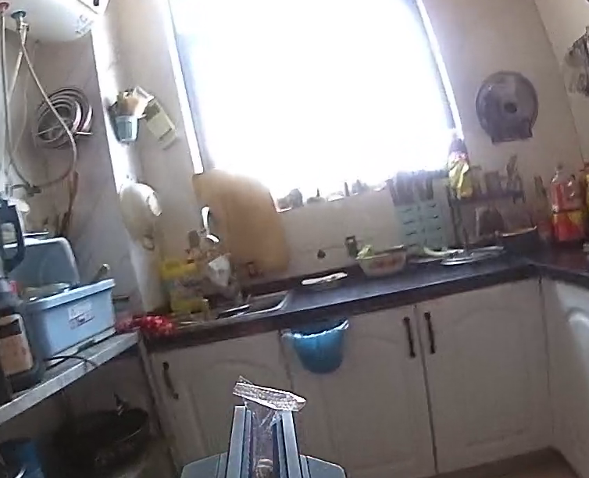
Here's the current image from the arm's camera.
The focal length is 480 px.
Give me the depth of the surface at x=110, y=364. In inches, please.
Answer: The camera is 56.5 in from the surface at x=110, y=364.
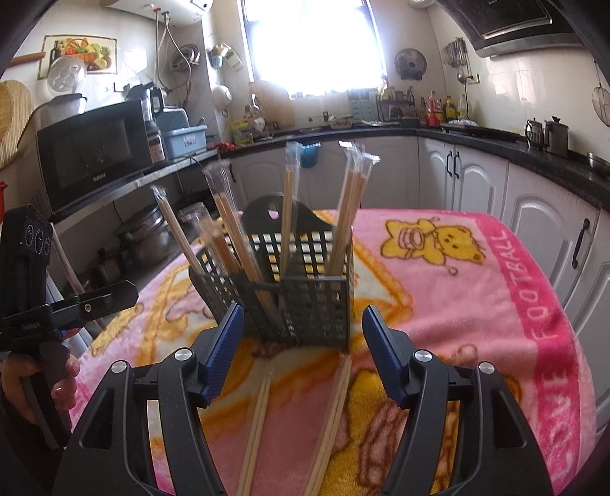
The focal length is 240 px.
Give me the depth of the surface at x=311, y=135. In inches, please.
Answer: The camera is 50.4 in from the surface at x=311, y=135.
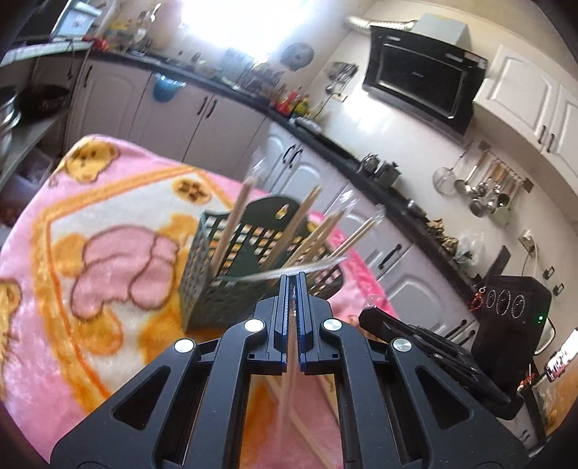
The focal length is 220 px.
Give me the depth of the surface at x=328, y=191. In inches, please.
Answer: The camera is 39.9 in from the surface at x=328, y=191.
